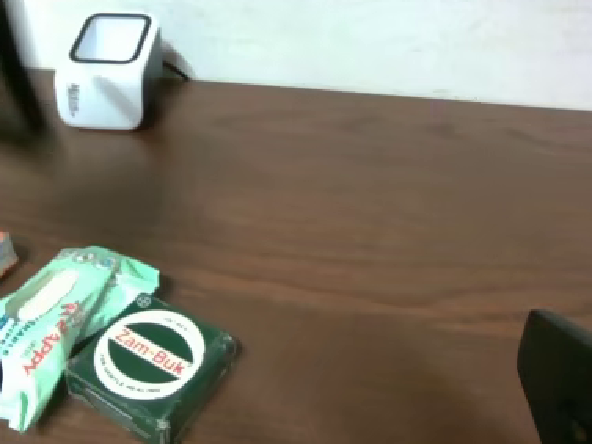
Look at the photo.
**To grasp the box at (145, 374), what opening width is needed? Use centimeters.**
6

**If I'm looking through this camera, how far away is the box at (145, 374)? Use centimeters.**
25

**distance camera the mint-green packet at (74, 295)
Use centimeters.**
28

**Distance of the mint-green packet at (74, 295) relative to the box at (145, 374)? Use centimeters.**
6

